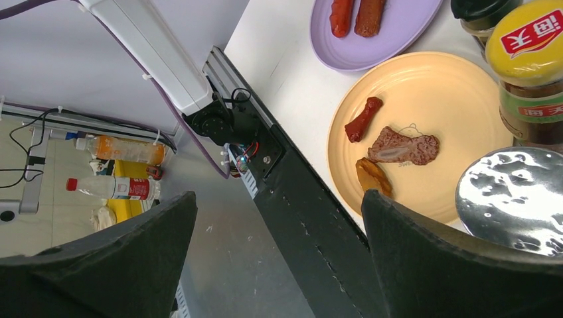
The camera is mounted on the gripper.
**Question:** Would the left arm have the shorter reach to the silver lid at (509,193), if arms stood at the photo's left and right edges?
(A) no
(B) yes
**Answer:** A

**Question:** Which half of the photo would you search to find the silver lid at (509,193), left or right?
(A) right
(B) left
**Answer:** A

